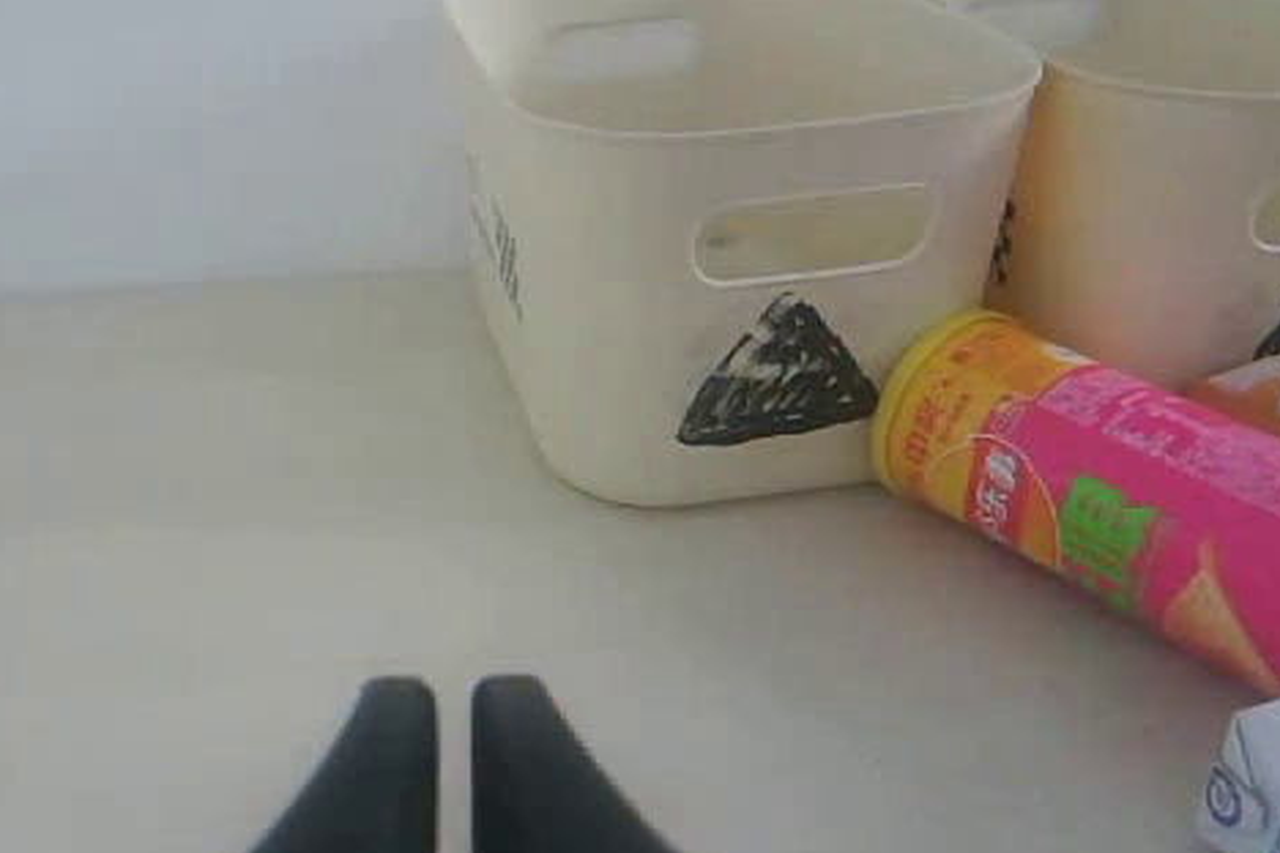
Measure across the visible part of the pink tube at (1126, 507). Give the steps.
True size: about 6.3 cm
Edge pixels: (1083, 586), (1187, 399)
Size in the image = sqrt((1187 - 1083)^2 + (586 - 399)^2) = 214 px
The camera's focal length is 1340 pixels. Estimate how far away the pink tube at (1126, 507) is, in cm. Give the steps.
Depth = focal length * true size / size in the image = 1340 * 6.3 / 214 = 39.4 cm
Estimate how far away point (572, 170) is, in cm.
42.5
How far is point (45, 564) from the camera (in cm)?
48.0
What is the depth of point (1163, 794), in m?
0.367
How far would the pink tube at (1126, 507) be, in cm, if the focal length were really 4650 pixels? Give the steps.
Depth = focal length * true size / size in the image = 4650 * 6.3 / 214 = 136.9 cm
